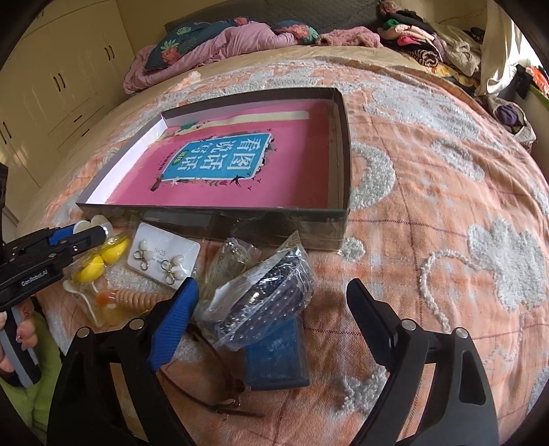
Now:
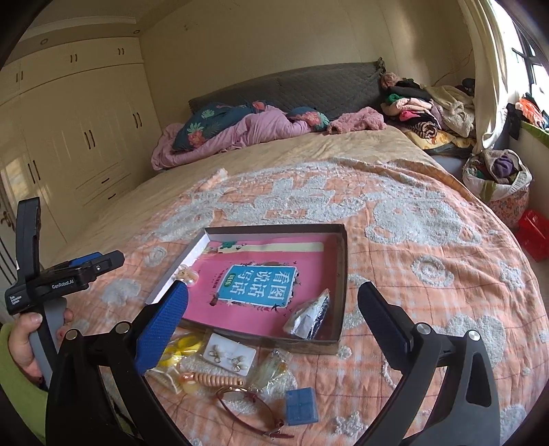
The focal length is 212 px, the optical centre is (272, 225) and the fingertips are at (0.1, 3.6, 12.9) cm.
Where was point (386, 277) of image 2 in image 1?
[402, 149]
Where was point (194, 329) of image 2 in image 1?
[122, 223]
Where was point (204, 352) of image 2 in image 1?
[129, 255]
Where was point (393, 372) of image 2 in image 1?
[435, 292]
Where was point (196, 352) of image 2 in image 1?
[121, 256]
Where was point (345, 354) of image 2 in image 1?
[354, 253]
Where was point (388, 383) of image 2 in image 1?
[432, 310]
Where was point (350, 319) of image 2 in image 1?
[357, 196]
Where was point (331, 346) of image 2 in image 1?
[332, 223]
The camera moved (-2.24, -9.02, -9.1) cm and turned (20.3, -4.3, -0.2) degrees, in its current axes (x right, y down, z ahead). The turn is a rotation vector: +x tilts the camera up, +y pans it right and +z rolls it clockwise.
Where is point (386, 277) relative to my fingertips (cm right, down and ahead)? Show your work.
Same point in image 1: (402, 149)
Lens distortion: too large to triangulate
Estimated depth: about 27.5 cm
Right of the camera: about 16.9 cm
Down from the camera: about 7.7 cm
Offset = (right, down, depth) - fingertips = (16.9, 7.7, 27.5) - (0.1, 3.6, 12.9) = (16.8, 4.1, 14.6) cm
Would closing now pinch that exact spot? no
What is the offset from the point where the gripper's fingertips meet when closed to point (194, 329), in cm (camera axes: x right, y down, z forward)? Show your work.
Same point in image 1: (122, 223)
Lens distortion: too large to triangulate
Estimated depth: about 26.4 cm
Right of the camera: about -11.3 cm
Down from the camera: about 14.9 cm
Offset = (right, down, depth) - fingertips = (-11.3, 14.9, 26.4) - (0.1, 3.6, 12.9) = (-11.4, 11.3, 13.5) cm
Would closing now pinch that exact spot? no
